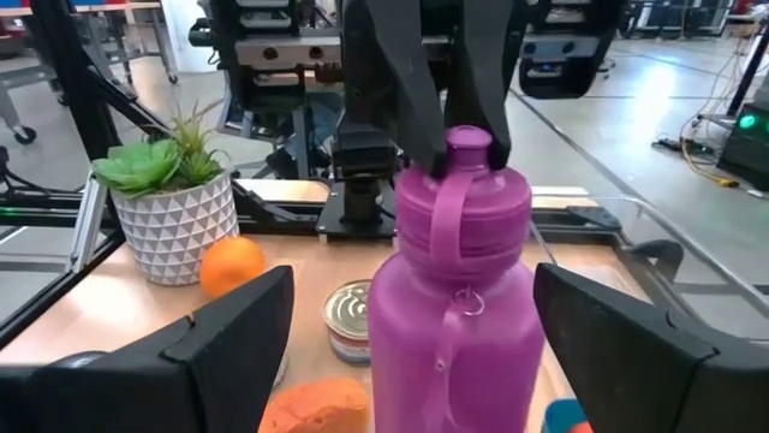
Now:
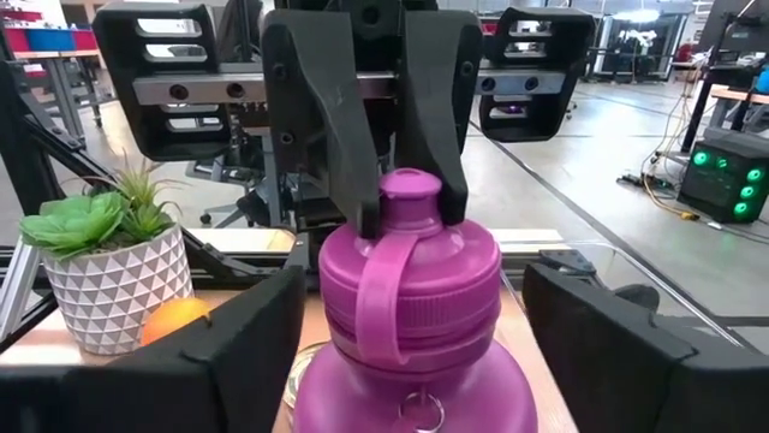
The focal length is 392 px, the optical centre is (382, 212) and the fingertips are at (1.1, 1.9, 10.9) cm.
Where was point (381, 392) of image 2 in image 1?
[438, 288]
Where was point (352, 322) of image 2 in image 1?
[427, 235]
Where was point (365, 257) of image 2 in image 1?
[433, 191]
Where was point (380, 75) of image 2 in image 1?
[437, 39]
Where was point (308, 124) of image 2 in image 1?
[373, 82]
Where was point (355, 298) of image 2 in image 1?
[429, 219]
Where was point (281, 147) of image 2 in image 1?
[353, 101]
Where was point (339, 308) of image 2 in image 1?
[414, 226]
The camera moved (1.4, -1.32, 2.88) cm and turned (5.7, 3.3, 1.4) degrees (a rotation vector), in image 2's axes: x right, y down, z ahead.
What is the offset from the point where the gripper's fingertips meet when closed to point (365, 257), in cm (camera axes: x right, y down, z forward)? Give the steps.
Match in image 1: (433, 191)
Lens distortion: small
Corrected for the turn = (433, 191) rotated by (-5.7, -3.3, -1.4) degrees = (410, 229)
Parallax in x = 410 - 365 = 45 px
Pixels from centre = 410 - 382 = 28 px
Depth = (focal length * move right - pixels from centre * move ahead) / parallax = (392 * 1.4 - 28 * 2.88) / 45 = (548.8 - 80.64) / 45 = 468.16 / 45 = 10.4 cm
Right of the camera = (x - centre x) * depth / focal length = (365 - 382) * 10.4 / 392 = -0.5 cm
Down from the camera = (y - centre y) * depth / focal length = (257 - 212) * 10.4 / 392 = 1.2 cm
From the fingertips = (right, down, depth) - fingertips = (-0.5, 1.2, 10.4) - (1.1, 1.9, 10.9) = (-1.6, -0.7, -0.5) cm
Would closing now pinch that exact spot? yes
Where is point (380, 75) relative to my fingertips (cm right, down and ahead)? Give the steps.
Match in image 1: (437, 39)
Lens distortion: small
Corrected for the turn = (437, 39) rotated by (-5.7, -3.3, -1.4) degrees = (409, 84)
Parallax in x = 409 - 380 = 29 px
Pixels from centre = 409 - 382 = 27 px
Depth = (focal length * move right - pixels from centre * move ahead) / parallax = (392 * 1.4 - 27 * 2.88) / 29 = (548.8 - 77.76) / 29 = 471.04 / 29 = 16.2 cm
Right of the camera = (x - centre x) * depth / focal length = (380 - 382) * 16.2 / 392 = -0.1 cm
Down from the camera = (y - centre y) * depth / focal length = (75 - 212) * 16.2 / 392 = -5.7 cm
From the fingertips = (right, down, depth) - fingertips = (-0.1, -5.7, 16.2) - (1.1, 1.9, 10.9) = (-1.2, -7.6, 5.3) cm
Would closing now pinch that exact spot? no
